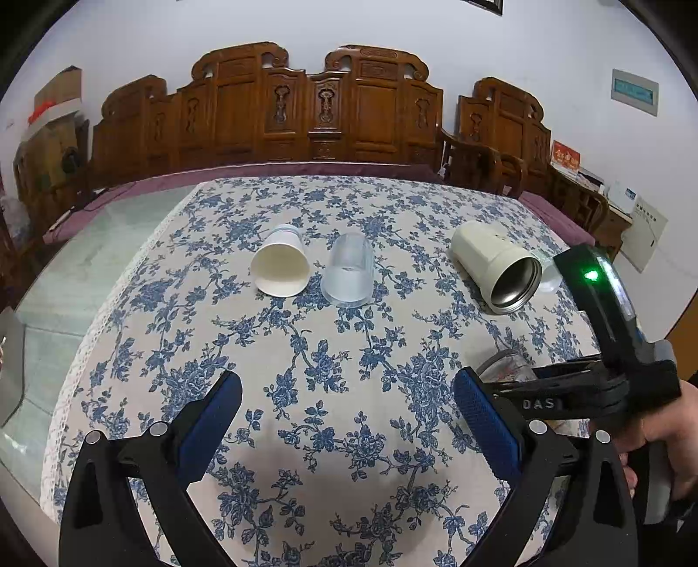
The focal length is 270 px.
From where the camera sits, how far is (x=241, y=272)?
0.346 metres

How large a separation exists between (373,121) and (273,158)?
0.527 metres

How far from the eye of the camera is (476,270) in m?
0.326

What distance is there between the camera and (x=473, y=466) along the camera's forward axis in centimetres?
18.0

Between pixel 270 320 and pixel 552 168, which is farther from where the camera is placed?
pixel 552 168

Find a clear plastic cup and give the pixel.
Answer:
(349, 275)

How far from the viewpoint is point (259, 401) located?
217 millimetres

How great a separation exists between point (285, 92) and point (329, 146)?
37.4 cm

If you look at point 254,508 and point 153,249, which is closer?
point 254,508

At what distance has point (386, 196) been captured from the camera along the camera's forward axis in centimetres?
58.7

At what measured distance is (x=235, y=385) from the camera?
10.8cm

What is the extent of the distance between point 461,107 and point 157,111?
5.460 feet

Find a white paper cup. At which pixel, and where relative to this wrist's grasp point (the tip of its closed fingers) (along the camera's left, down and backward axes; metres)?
[282, 268], offset (0.076, -0.066, -0.168)

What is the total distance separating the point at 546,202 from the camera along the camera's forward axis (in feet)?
3.878

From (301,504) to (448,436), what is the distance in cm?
13.7

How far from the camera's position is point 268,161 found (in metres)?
1.170

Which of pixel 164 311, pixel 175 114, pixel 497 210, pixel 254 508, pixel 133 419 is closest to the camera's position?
pixel 254 508

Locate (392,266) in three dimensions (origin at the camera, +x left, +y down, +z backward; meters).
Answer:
(-0.063, -0.043, -0.380)

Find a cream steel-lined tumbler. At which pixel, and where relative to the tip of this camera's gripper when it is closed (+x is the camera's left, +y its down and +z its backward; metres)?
(493, 271), offset (-0.175, -0.066, -0.159)

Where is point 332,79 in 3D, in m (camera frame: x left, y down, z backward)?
(0.079, -1.063, -0.992)
